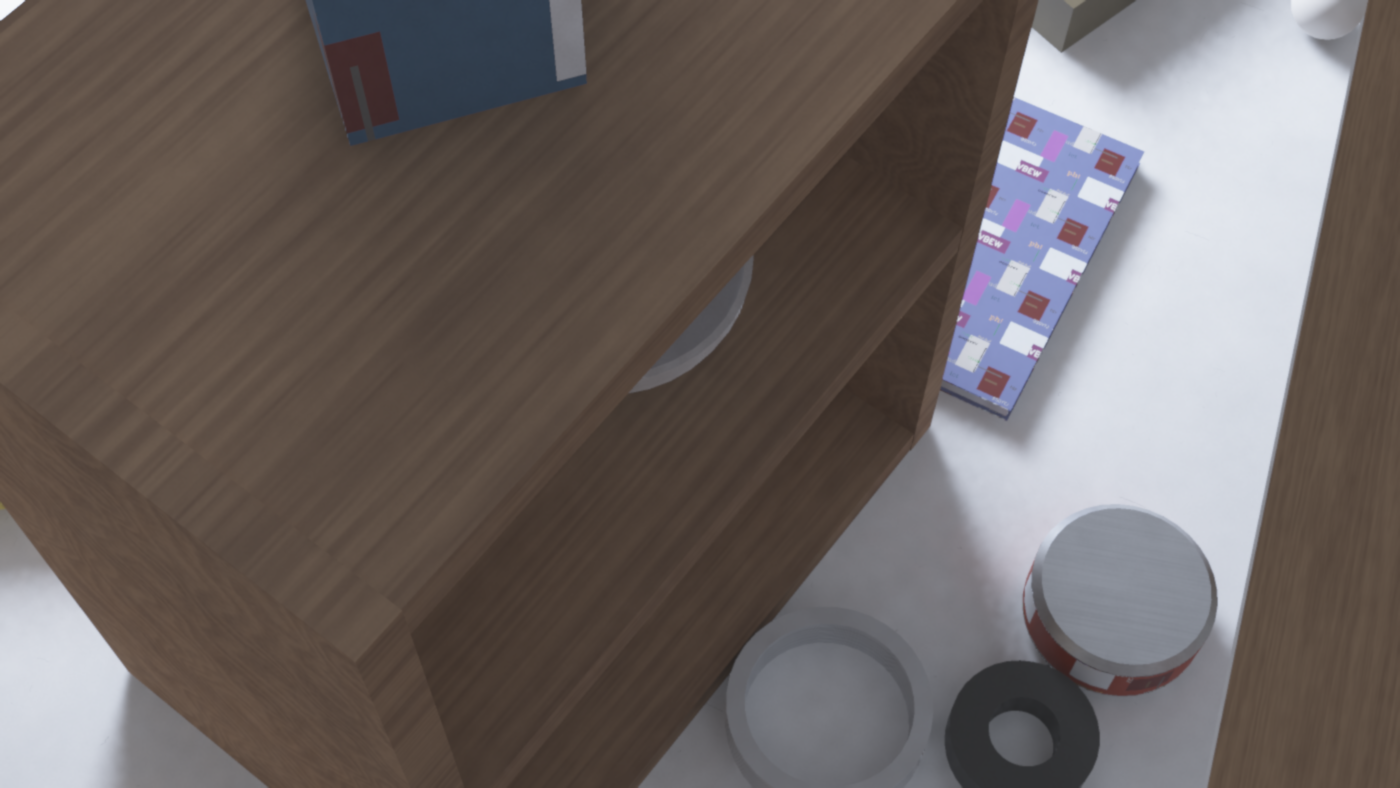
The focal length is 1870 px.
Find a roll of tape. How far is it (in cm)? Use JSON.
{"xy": [1034, 699], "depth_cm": 84.2}
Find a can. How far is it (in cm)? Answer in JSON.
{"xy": [1119, 599], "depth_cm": 84.8}
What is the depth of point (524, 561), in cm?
67.8
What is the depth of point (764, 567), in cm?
87.3
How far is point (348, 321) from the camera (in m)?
0.516
